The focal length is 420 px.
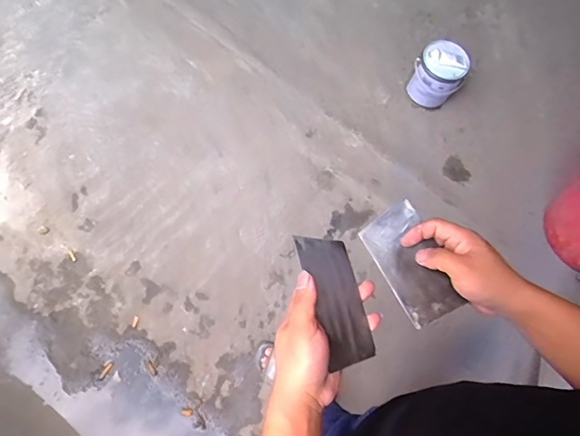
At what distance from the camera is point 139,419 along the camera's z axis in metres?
1.213

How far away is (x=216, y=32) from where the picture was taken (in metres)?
1.600

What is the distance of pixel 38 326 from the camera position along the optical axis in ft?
4.153

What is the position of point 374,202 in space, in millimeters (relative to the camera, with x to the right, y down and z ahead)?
(273, -50, 1372)

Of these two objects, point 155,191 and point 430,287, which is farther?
point 155,191

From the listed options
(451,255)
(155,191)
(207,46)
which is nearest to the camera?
(451,255)

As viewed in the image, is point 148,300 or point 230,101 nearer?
point 148,300

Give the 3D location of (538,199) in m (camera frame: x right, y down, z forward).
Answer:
(0.823, -0.062, 1.414)

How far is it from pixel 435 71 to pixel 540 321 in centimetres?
114.5

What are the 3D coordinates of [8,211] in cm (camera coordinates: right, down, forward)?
(-93.0, -2.2, 139.5)

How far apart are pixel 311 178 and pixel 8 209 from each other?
1006 mm

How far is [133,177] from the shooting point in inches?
54.56

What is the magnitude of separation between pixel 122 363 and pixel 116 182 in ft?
1.862

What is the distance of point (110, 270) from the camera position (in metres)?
1.339

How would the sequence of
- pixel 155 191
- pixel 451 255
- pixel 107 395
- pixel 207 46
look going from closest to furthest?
pixel 451 255
pixel 107 395
pixel 155 191
pixel 207 46

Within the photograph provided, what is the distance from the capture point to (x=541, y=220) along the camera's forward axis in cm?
143.2

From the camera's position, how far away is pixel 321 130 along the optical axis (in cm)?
142.9

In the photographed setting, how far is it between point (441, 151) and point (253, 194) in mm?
670

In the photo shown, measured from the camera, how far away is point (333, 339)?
16.33 inches

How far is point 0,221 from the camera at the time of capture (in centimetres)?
138.6

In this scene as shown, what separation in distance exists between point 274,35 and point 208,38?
0.816 ft

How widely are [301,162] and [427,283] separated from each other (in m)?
0.974

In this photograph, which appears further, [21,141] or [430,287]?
[21,141]
